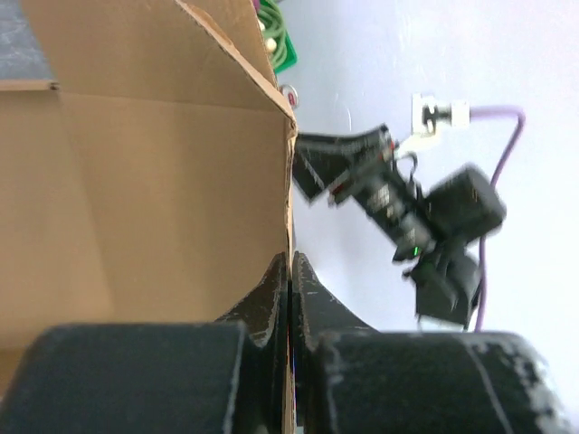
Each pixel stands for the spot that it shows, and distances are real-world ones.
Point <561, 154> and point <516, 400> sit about 77 centimeters from each other.
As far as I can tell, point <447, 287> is 37 centimeters from the camera.
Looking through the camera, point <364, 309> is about 88 centimeters away.
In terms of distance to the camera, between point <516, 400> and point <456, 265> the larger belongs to point <456, 265>.
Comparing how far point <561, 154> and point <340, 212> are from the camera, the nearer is point <561, 154>.
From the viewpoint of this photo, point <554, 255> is 68 centimeters away.
